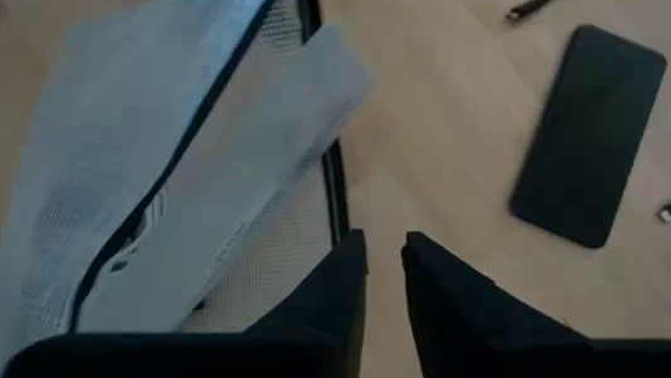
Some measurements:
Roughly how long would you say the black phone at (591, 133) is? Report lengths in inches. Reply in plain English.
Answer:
The longest measurement of the black phone at (591, 133) is around 6.6 inches.
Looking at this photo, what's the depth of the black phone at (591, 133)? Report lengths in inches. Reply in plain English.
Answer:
In camera coordinates, the black phone at (591, 133) has a depth of 12.3 inches.
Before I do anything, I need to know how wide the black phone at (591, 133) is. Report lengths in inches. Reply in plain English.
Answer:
In reality, the black phone at (591, 133) is 3.0 inches wide.
